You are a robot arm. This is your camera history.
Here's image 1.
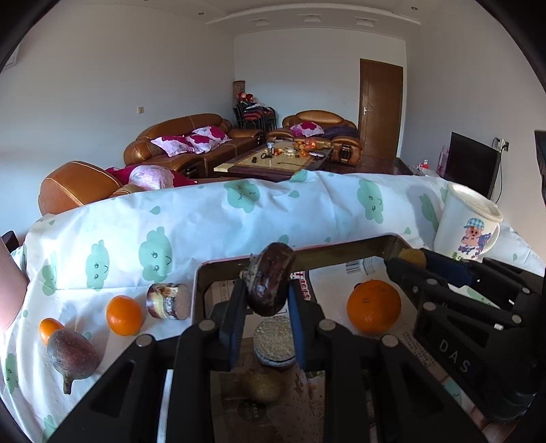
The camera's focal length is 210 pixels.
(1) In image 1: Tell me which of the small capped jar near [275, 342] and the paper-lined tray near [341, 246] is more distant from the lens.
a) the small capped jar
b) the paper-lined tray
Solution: b)
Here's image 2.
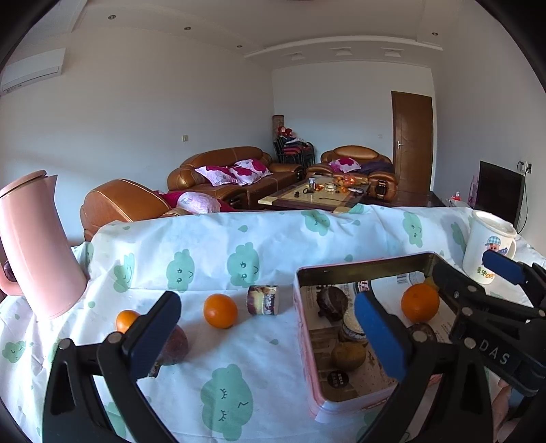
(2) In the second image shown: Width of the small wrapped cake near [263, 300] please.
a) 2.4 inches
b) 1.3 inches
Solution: b)
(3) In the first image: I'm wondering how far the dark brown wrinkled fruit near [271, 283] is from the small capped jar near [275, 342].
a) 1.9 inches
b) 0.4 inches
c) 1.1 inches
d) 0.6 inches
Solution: a)
